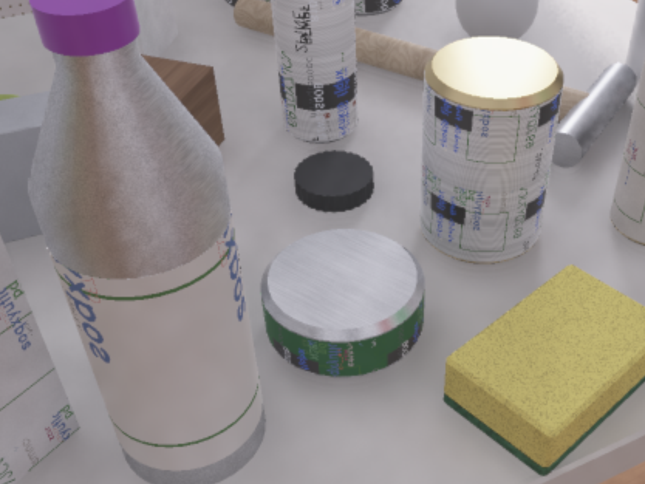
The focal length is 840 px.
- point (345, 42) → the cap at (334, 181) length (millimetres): 92
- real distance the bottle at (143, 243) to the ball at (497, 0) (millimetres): 447
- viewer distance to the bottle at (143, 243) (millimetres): 288
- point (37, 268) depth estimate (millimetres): 503
